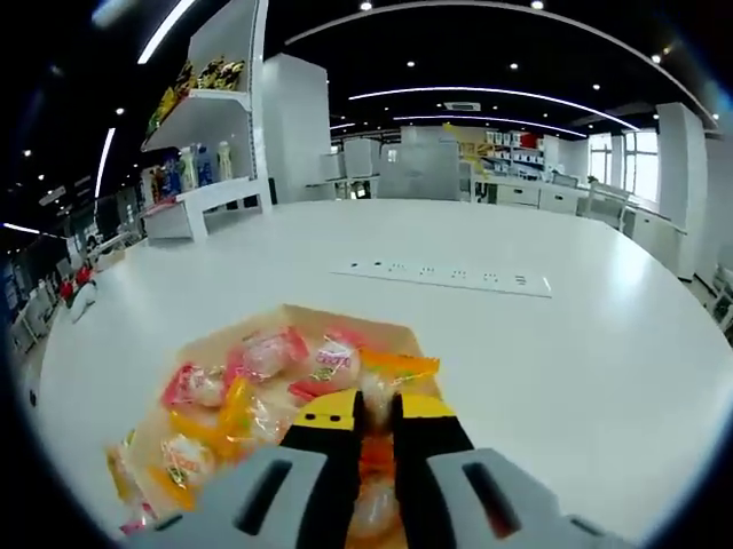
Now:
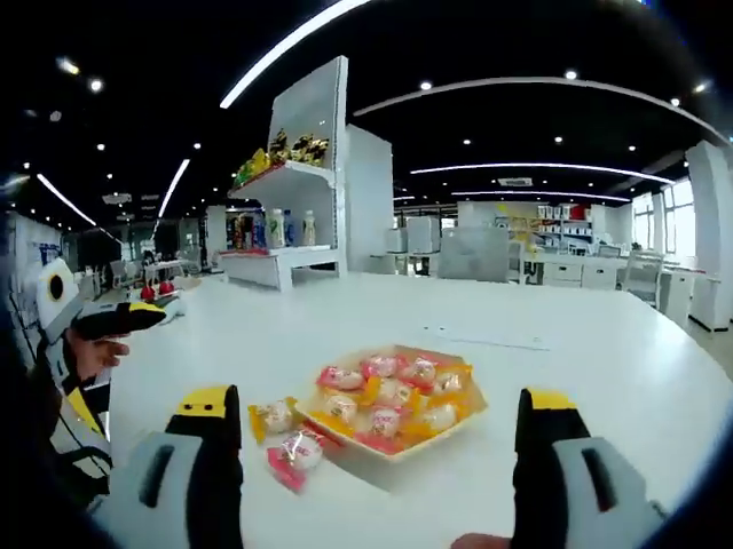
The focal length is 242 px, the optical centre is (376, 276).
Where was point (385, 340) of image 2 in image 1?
[292, 292]
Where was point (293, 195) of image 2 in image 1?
[205, 128]
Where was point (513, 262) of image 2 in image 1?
[463, 183]
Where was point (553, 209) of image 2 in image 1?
[503, 136]
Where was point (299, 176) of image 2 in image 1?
[208, 105]
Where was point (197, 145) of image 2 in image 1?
[120, 110]
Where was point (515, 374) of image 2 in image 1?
[504, 345]
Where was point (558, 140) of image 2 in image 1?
[513, 66]
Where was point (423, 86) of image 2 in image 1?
[363, 6]
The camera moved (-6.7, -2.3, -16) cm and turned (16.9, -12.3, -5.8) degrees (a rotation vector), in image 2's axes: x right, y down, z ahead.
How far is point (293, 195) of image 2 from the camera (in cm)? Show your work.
Same point in image 1: (205, 128)
Lens distortion: too large to triangulate
Depth by eye ≈ 122.5 cm
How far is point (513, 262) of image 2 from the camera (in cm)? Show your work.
Same point in image 1: (463, 183)
Lens distortion: too large to triangulate
Depth by eye ≈ 196.0 cm
